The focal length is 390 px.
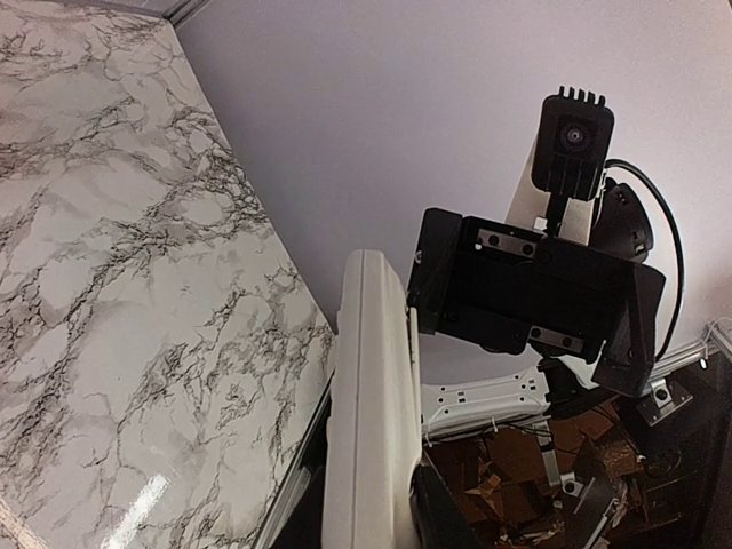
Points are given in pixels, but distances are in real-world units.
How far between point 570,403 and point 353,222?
45.6 cm

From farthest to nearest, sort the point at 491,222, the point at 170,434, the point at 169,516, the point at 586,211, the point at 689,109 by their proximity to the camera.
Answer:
the point at 689,109, the point at 170,434, the point at 169,516, the point at 491,222, the point at 586,211

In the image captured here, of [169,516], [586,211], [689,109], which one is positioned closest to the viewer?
[586,211]

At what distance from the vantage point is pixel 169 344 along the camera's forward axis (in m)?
0.37

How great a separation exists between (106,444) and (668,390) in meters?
0.97

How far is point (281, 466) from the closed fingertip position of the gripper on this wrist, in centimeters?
42.3

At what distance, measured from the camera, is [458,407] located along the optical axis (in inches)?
19.76

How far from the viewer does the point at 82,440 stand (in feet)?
0.79

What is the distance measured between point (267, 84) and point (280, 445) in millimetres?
575

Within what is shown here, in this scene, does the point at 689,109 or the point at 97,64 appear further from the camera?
the point at 689,109

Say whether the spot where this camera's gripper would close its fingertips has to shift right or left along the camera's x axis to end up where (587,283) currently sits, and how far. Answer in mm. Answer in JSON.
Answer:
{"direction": "right", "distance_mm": 111}

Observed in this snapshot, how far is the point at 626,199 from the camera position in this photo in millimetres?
232

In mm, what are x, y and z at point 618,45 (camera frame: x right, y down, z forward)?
(399, -386, 459)

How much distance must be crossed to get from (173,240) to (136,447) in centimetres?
24.4

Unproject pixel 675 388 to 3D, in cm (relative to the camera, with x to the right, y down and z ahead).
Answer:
(66.5, 23.3, 64.8)

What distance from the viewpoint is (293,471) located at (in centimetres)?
46.9

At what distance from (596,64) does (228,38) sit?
0.63m

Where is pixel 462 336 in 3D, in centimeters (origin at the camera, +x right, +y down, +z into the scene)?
(5.0, 3.1, 21.2)

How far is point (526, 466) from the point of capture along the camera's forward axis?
2.36m

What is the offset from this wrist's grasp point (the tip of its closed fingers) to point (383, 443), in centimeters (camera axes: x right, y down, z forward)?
(0.1, -2.0, -1.8)

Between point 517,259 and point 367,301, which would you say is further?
point 517,259

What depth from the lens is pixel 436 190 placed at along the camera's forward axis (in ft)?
2.04

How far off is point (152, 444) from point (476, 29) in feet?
2.27

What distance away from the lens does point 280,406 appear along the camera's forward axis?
19.71 inches

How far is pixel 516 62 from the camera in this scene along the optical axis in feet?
1.68

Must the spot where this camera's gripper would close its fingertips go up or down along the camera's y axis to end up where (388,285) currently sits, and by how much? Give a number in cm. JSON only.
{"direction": "up", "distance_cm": 5.2}

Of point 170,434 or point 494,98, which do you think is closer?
point 170,434
